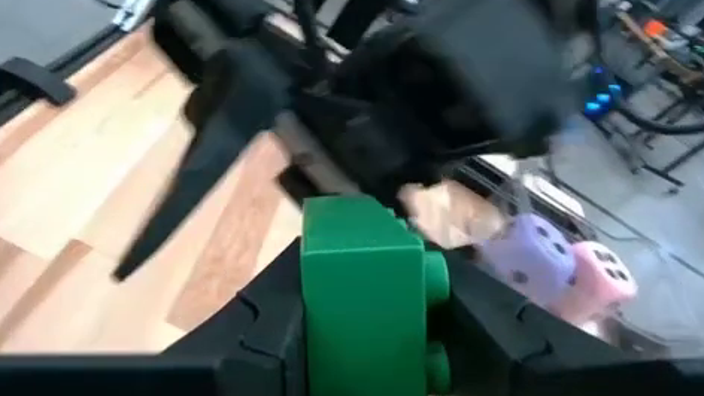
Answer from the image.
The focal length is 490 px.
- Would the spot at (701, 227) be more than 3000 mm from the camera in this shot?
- Yes.
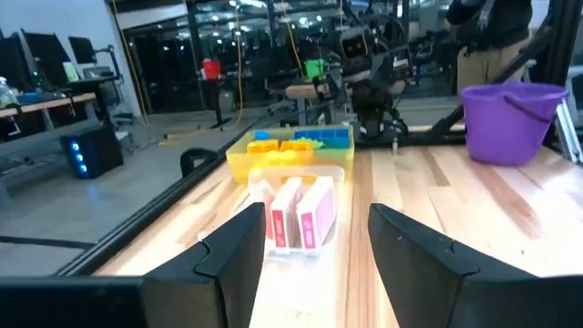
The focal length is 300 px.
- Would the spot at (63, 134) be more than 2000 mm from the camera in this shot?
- Yes.
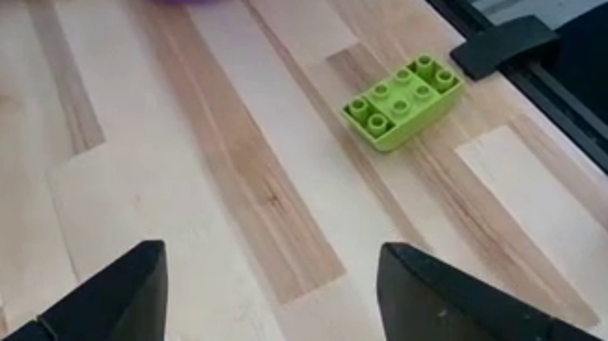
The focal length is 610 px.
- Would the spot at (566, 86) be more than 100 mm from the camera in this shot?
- Yes.
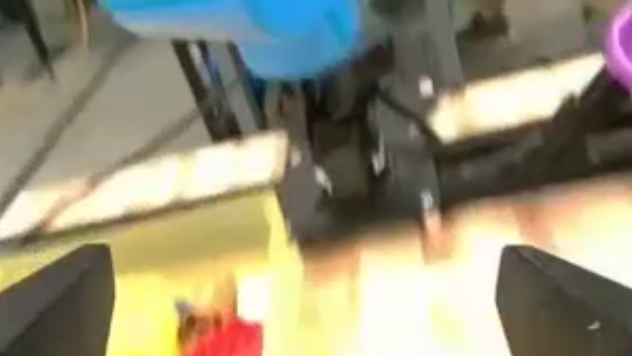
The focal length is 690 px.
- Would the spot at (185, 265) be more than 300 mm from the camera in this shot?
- Yes.
